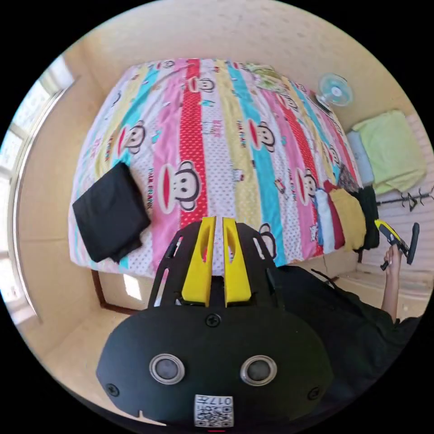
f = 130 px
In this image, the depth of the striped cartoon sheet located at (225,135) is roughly 500 millimetres.
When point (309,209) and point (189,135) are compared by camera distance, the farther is point (309,209).
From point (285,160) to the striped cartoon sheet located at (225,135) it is 322 millimetres.
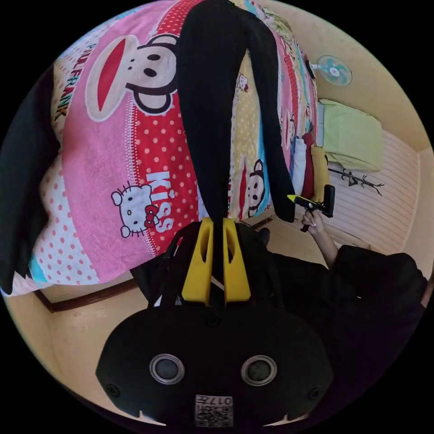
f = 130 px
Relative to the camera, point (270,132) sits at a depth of 324 millimetres.
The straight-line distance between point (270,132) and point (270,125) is 21 millimetres.
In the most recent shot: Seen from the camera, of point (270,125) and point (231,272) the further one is point (270,125).
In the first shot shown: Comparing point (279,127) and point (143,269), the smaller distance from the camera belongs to point (143,269).
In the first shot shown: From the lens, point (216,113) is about 496 millimetres away.
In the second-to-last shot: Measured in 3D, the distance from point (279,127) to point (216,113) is 369 millimetres.
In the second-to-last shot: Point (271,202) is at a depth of 524 millimetres.
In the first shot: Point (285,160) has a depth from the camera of 553 millimetres.
